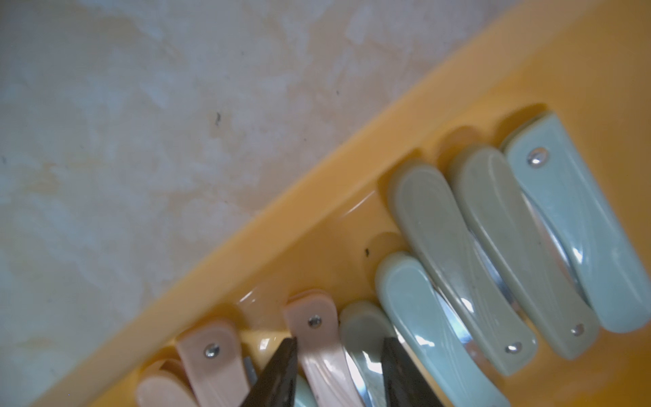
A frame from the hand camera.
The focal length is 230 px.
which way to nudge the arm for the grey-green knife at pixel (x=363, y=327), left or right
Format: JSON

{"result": "right"}

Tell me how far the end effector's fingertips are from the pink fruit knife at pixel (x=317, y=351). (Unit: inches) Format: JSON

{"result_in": 0.3}

